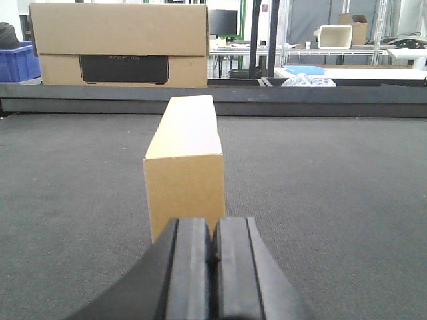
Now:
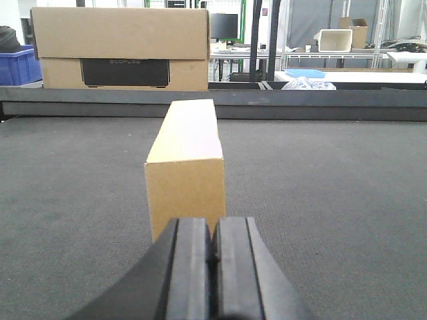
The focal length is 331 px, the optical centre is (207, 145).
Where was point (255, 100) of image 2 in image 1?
[254, 96]
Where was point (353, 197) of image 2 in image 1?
[352, 193]
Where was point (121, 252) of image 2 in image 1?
[121, 248]
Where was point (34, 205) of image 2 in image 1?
[33, 201]
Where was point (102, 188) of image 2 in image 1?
[101, 184]
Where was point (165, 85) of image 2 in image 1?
[165, 82]
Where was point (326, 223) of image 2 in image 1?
[325, 219]
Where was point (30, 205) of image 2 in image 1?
[29, 201]
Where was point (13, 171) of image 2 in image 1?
[12, 168]
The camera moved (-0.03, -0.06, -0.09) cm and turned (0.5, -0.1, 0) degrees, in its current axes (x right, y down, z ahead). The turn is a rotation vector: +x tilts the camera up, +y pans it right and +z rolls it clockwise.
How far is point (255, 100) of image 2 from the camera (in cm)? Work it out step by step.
Same point in image 1: (254, 96)
Lens distortion: small
Corrected for the turn = (254, 96) rotated by (-0.5, 0.1, 0) degrees = (255, 99)
Disparity in y = 99 - 100 = -1 px, too small to triangulate
Estimated depth ≈ 91.4 cm
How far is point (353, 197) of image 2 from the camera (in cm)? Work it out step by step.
Same point in image 1: (352, 193)
Lens distortion: small
Corrected for the turn = (352, 193) rotated by (-0.5, 0.1, 0) degrees = (353, 196)
Disparity in y = 196 - 197 = -1 px, too small to triangulate
Estimated depth ≈ 49.3 cm
